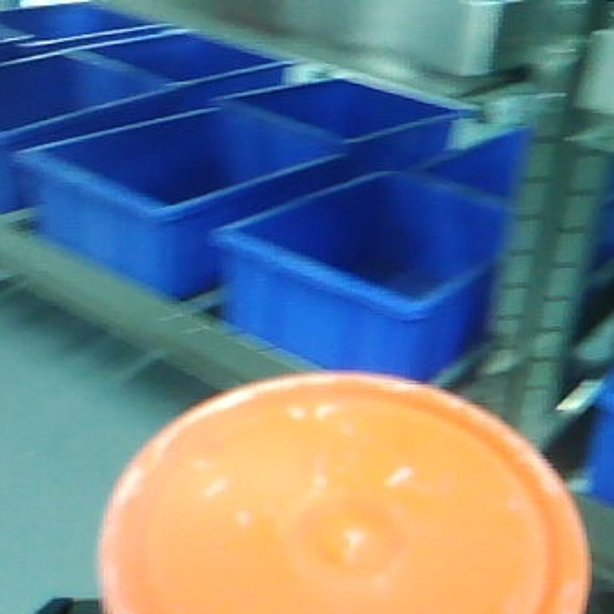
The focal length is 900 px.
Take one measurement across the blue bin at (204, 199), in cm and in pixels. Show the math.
Physical size ~ 54.1 cm
Endpoints: (50, 238), (341, 165)
Size in the image = sqrt((341 - 50)**2 + (238 - 165)**2) = 300 px
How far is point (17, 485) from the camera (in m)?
1.606
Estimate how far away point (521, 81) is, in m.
1.038
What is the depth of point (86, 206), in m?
1.488
